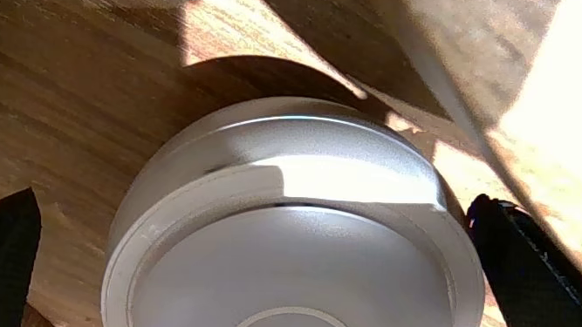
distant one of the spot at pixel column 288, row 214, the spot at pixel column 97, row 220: spot at pixel column 97, row 220
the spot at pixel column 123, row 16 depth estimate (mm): 143
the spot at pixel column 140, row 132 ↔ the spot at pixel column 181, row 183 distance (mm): 55
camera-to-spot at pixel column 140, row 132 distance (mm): 159
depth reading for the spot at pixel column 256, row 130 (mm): 114
